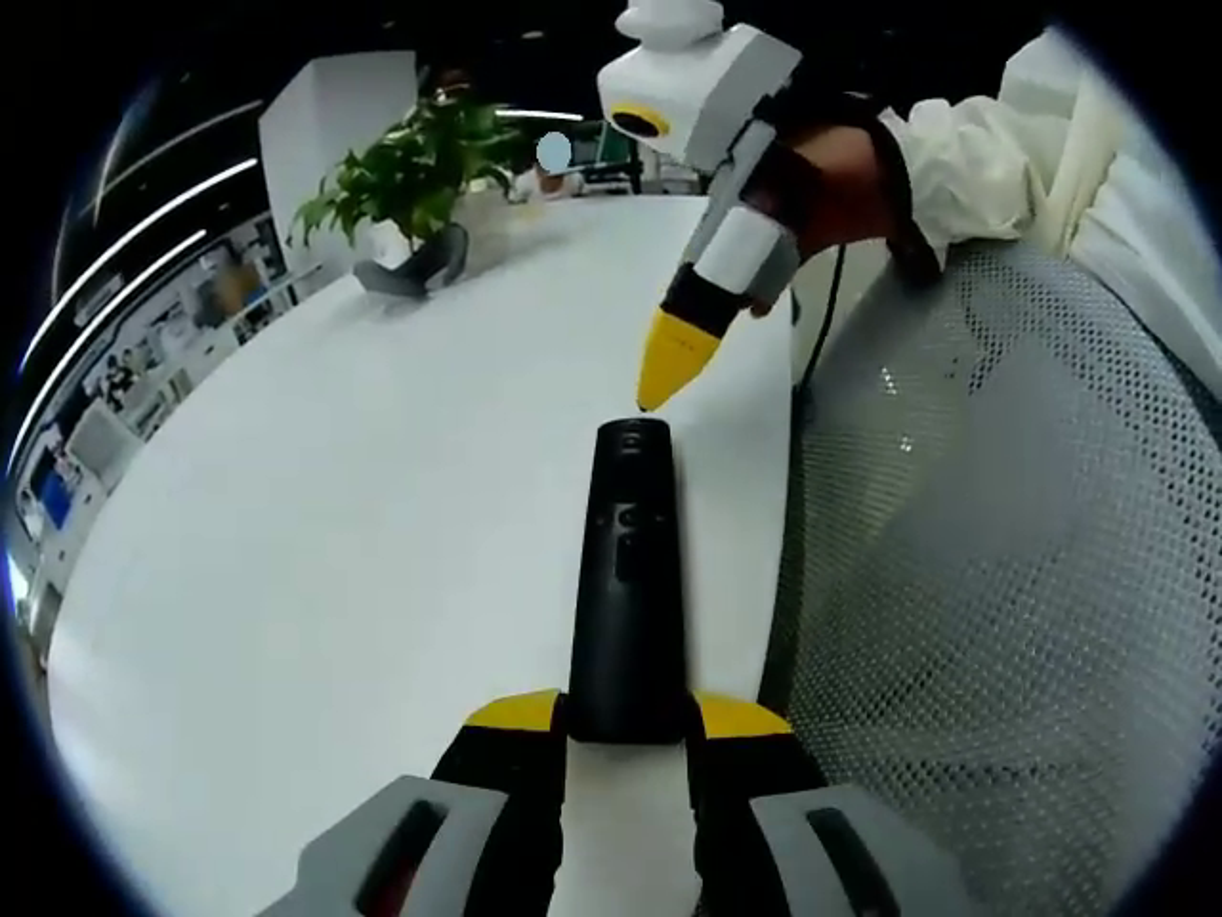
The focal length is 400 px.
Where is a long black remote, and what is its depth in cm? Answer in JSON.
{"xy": [631, 654], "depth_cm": 11.3}
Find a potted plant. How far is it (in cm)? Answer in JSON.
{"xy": [409, 182], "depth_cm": 36.8}
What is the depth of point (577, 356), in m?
0.28
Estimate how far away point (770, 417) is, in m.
0.22
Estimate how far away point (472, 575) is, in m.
0.16
